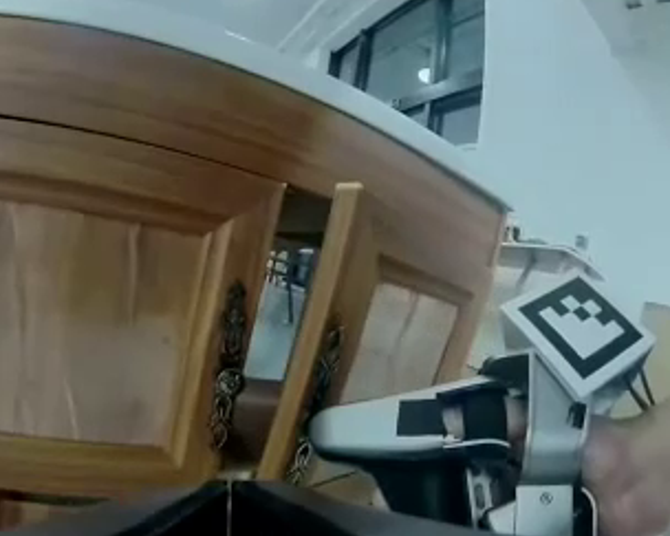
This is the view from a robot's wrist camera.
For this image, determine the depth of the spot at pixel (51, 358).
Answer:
about 167 mm
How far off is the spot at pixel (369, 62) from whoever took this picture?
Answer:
about 5131 mm
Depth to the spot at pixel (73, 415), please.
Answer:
about 177 mm
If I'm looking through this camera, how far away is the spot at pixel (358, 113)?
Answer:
about 276 mm
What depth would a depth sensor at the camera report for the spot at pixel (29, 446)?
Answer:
about 155 mm
